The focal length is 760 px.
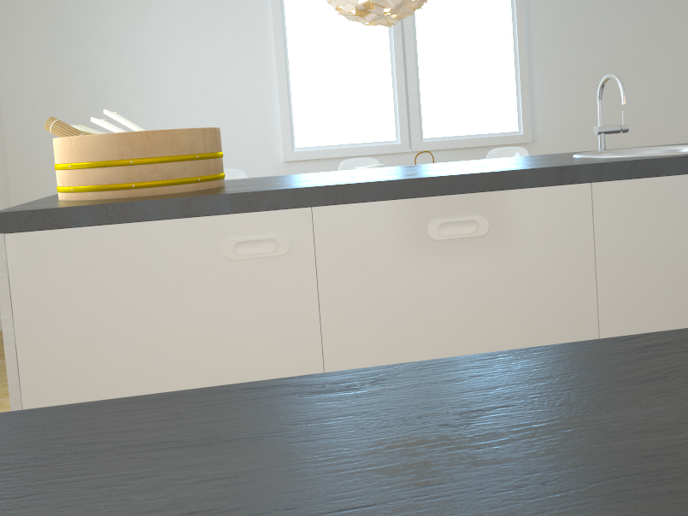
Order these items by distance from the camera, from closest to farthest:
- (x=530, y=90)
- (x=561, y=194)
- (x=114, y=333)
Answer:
(x=114, y=333) < (x=561, y=194) < (x=530, y=90)

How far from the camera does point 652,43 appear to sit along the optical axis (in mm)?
5752

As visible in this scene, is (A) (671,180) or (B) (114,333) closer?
(B) (114,333)

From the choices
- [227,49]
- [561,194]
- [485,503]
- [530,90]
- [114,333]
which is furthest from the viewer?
[530,90]

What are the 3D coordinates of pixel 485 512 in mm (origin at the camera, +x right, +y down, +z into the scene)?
(35, 62, 191)

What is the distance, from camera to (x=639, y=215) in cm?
162

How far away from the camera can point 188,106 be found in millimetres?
5282

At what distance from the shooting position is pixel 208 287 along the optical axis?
1499 mm

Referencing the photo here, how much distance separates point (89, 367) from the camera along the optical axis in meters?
1.49

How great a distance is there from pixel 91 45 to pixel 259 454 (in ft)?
17.7

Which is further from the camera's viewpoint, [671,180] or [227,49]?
[227,49]

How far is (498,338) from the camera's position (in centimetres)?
161

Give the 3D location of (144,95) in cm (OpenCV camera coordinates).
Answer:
(-139, -114, 522)

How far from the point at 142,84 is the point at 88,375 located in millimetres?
4093

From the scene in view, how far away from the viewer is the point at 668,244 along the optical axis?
164cm

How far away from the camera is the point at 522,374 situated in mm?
290

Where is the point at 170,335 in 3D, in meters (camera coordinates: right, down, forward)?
(-0.34, 0.15, 1.50)

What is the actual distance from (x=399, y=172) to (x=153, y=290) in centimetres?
66

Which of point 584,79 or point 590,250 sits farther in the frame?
point 584,79

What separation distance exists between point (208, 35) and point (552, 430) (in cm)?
535

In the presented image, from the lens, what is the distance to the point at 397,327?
157cm

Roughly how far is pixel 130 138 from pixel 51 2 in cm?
408

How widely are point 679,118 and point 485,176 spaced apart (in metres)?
5.01
